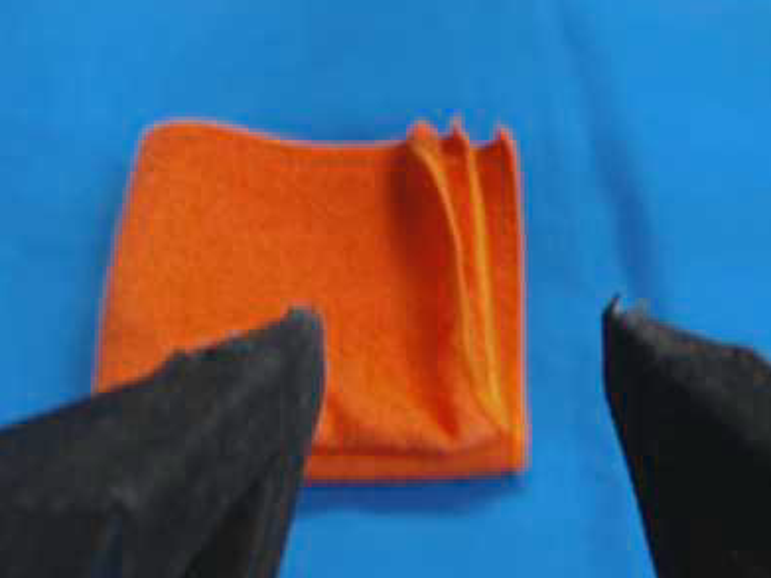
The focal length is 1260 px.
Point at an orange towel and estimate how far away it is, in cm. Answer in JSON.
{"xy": [387, 237], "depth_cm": 46.9}
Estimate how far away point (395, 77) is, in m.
0.537
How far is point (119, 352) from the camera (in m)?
0.432
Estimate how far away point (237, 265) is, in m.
0.459
